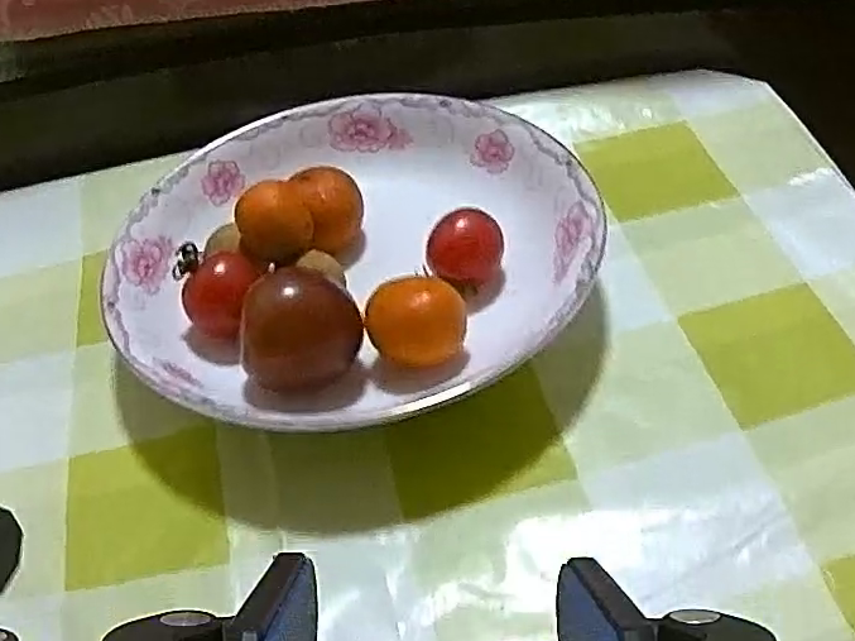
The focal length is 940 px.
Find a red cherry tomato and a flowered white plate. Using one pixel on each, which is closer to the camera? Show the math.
Red cherry tomato: at (219, 283), depth: about 32.0 cm
Flowered white plate: at (422, 157), depth: about 39.0 cm
Comparison: 32.0 < 39.0
Closer: red cherry tomato
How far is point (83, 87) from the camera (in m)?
0.401
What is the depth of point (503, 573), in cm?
26.8
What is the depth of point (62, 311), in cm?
36.6
